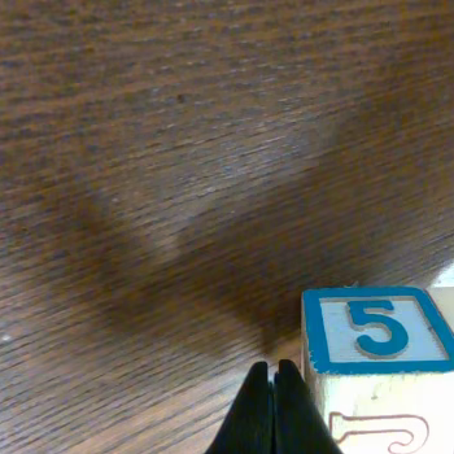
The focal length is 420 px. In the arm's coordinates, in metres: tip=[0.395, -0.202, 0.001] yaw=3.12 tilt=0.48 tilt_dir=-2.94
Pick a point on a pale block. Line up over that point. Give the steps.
Pale block: pixel (385, 363)
Spot straight below the gripper: (256, 358)
Offset right in the image ~ 0.013 m
Offset up in the image ~ 0.015 m
Image right, in the arm's axes = (cos(yaw), sin(yaw)) = (cos(3.12), sin(3.12)) = (-1.000, 0.022)
Image up, in the arm's axes = (-sin(yaw), cos(yaw)) = (-0.022, -1.000)
Move = offset right * image right + offset up * image up = 0.013 * (-1.000, 0.022) + 0.015 * (-0.022, -1.000) = (-0.013, -0.015) m
Goal = tip + move = (0.395, -0.202) + (-0.013, -0.015) = (0.382, -0.217) m
Distance to move = sqrt((-0.013)**2 + (-0.015)**2) = 0.01985 m
Lined up before moving (within 0.02 m)? 0.01985 < 0.02, so yes
